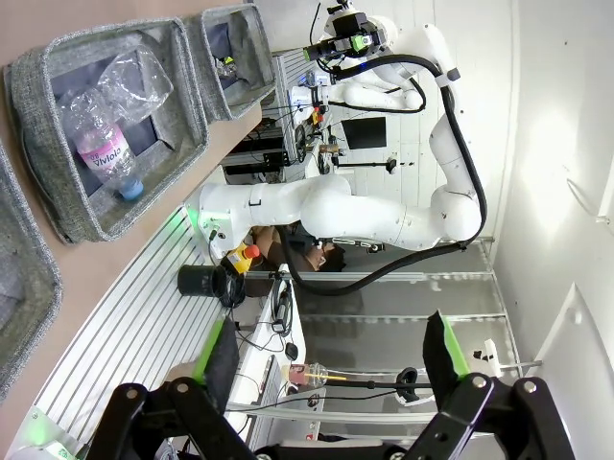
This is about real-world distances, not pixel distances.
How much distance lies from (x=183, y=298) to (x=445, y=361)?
829mm

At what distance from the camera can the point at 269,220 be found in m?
0.89

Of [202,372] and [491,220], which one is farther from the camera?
[491,220]

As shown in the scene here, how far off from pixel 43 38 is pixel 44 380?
0.39 metres

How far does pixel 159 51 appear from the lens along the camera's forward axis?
44.5cm

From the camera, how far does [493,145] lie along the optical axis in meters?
3.16

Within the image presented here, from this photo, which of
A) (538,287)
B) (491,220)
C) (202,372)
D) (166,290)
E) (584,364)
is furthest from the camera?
(491,220)

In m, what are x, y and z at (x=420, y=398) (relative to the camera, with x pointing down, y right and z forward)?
(0.723, 0.492, 1.384)

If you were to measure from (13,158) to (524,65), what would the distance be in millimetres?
3546

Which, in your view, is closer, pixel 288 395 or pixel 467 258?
pixel 288 395

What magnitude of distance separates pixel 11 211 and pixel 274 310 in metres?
1.02

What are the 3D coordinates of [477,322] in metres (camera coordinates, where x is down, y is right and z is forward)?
(0.840, 1.621, 3.046)

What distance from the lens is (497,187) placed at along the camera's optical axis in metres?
3.40

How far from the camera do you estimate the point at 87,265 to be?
37.3 cm

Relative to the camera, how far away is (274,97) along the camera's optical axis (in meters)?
1.87

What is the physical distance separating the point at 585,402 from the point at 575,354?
0.38 metres

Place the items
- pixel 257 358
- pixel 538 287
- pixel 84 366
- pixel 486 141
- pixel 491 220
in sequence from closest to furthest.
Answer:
pixel 84 366 → pixel 257 358 → pixel 538 287 → pixel 486 141 → pixel 491 220

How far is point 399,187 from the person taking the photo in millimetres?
3677

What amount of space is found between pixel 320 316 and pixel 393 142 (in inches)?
75.80

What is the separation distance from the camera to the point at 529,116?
260.6 centimetres

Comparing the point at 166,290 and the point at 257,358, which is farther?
the point at 257,358

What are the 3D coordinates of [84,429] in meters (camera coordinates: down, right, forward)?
(0.347, -0.404, 0.458)

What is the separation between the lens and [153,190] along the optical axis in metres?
0.42
